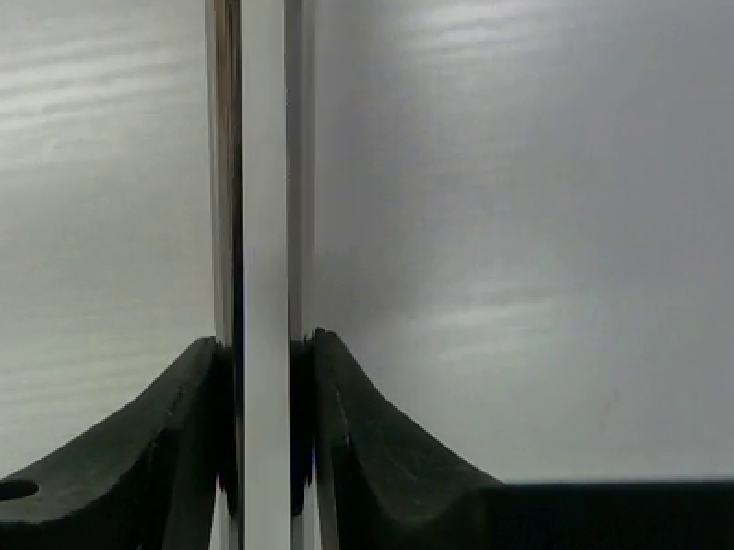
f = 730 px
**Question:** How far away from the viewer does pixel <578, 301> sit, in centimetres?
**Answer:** I'd say 17.8 cm.

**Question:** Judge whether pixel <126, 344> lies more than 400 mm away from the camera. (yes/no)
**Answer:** No.

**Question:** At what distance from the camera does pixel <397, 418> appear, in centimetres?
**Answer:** 9.9 cm from the camera.

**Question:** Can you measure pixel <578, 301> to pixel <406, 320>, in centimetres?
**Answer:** Roughly 4.1 cm.

